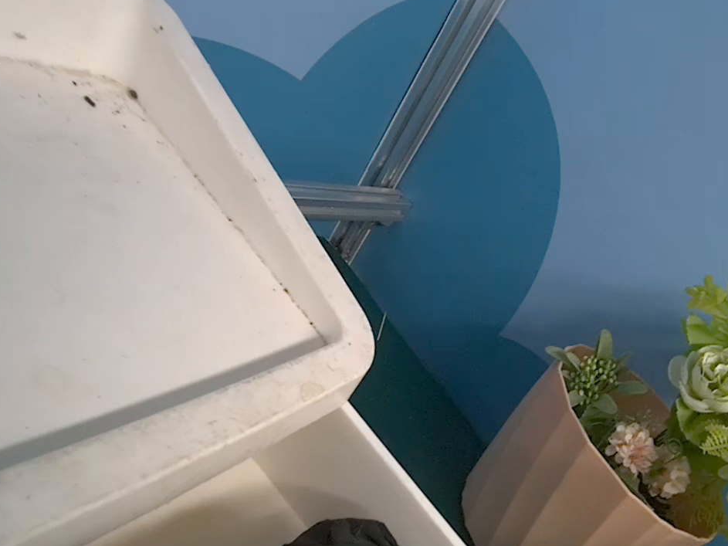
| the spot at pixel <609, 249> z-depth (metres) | 0.548 |
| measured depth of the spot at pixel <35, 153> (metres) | 0.200 |
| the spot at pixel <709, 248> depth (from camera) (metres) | 0.483 |
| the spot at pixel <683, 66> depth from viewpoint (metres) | 0.488 |
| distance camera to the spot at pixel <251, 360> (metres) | 0.187 |
